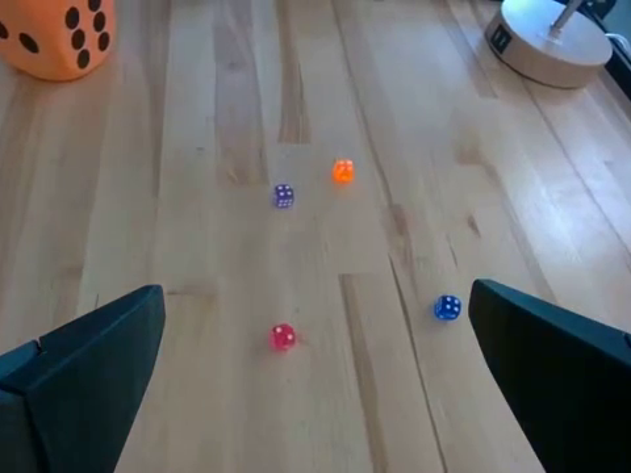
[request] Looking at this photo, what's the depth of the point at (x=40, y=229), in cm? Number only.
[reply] 28.5
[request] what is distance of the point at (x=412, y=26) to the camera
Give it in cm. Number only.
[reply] 52.3
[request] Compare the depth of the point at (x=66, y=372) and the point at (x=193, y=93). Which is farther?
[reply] point at (x=193, y=93)
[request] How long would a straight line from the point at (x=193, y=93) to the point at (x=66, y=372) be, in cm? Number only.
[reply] 36.3
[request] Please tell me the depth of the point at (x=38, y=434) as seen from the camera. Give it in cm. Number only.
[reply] 5.9
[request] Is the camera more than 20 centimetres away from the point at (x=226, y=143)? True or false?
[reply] True
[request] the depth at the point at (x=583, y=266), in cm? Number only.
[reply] 37.6
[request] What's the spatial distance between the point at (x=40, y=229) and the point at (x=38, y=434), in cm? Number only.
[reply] 27.5
